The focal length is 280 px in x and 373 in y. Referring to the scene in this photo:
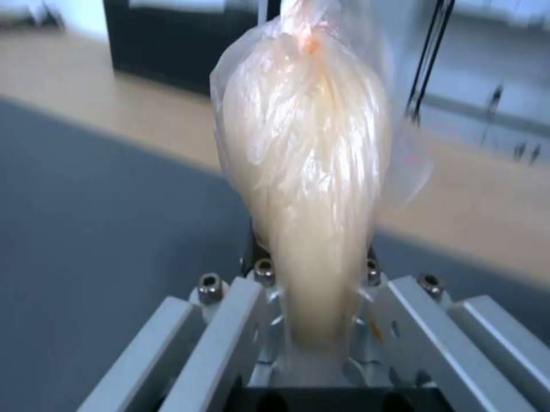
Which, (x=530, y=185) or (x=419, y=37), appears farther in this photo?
(x=419, y=37)

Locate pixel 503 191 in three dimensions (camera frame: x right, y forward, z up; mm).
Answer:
(274, 329, 13)

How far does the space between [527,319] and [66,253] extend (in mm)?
334

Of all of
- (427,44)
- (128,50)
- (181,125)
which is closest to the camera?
(181,125)

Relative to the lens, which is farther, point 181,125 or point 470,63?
point 470,63

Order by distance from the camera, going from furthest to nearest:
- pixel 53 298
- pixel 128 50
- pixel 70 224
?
pixel 128 50 → pixel 70 224 → pixel 53 298

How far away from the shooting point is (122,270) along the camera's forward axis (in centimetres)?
18.4

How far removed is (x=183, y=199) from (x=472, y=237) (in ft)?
0.891

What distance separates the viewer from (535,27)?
79.91 inches

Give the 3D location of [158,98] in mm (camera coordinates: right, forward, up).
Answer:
(-158, 373, 110)

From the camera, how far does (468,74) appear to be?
2267 millimetres

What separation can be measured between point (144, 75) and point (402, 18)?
243.6 centimetres

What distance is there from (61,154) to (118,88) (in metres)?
0.143

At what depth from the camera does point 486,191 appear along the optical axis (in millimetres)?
326

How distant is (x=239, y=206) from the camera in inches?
9.63

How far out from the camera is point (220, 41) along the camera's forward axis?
14.80 inches

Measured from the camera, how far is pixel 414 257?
231 mm

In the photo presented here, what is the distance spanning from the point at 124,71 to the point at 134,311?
35.8cm

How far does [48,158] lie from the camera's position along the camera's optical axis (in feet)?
0.826

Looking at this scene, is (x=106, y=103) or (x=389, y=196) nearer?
(x=389, y=196)

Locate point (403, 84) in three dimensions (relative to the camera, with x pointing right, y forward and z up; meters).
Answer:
(1.139, 2.443, 0.812)

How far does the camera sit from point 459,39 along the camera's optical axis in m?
2.180

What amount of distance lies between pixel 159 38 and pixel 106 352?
13.65 inches
